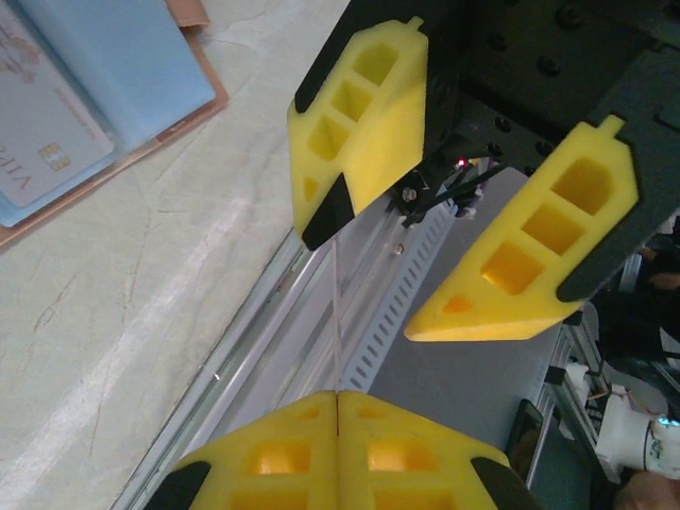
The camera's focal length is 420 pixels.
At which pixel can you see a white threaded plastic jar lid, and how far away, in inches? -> Not in view
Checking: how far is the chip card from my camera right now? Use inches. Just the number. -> 7.7
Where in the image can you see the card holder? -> <117, 74>
